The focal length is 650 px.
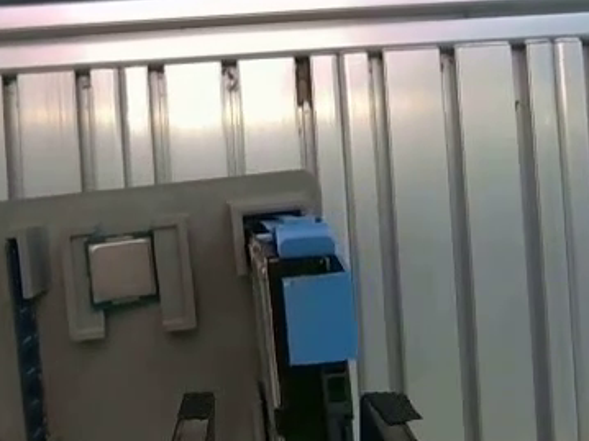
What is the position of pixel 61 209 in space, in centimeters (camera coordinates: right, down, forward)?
(-12.3, -0.6, 33.6)

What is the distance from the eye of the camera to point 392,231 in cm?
36.5

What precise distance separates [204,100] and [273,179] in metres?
0.057

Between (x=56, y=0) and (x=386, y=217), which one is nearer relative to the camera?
(x=386, y=217)

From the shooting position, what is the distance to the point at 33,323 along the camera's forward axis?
334 millimetres

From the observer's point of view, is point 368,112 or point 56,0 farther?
point 56,0

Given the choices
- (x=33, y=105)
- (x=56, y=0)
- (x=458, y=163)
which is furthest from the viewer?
(x=56, y=0)

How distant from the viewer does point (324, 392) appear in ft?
0.667

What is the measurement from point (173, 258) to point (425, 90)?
0.164 meters

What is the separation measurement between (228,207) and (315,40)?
0.338 ft

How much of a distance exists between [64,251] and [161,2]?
0.143m

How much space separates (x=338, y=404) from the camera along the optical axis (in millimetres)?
204

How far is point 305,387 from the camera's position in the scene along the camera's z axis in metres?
0.203

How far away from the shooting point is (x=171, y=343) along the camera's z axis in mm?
344

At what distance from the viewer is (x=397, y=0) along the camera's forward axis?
13.91 inches

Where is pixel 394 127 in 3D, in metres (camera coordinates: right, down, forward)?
(0.055, -0.051, 0.359)

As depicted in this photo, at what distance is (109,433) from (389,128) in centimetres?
22.1

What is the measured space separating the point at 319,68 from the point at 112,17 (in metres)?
0.116

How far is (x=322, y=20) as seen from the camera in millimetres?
354

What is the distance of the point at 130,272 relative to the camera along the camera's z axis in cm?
33.2

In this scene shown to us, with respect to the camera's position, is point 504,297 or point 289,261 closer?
point 289,261

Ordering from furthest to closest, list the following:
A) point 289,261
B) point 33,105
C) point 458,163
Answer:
point 458,163
point 33,105
point 289,261

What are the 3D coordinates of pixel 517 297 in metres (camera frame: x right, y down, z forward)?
(0.122, 0.042, 0.371)
